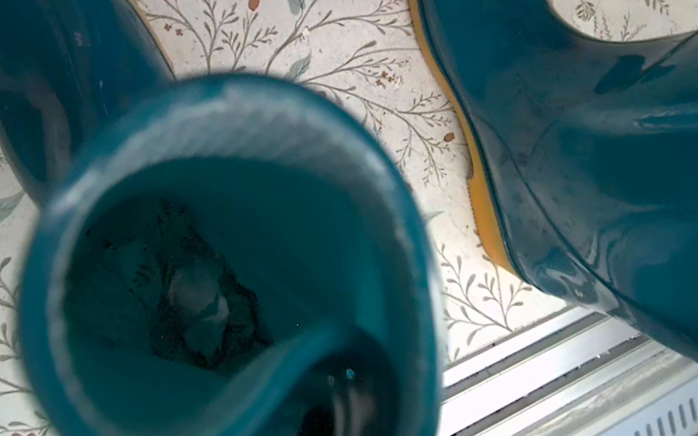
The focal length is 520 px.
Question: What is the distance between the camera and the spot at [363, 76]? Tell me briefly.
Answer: The spot at [363, 76] sits 317 mm from the camera.

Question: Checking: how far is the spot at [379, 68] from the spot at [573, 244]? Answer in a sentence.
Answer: The spot at [379, 68] and the spot at [573, 244] sit about 145 mm from each other.

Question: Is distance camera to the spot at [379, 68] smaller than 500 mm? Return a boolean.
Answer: True

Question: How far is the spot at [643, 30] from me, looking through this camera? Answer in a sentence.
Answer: Along the camera's viewing axis, the spot at [643, 30] is 381 mm out.

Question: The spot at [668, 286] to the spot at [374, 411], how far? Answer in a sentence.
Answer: The 3D distance between the spot at [668, 286] and the spot at [374, 411] comes to 205 mm.

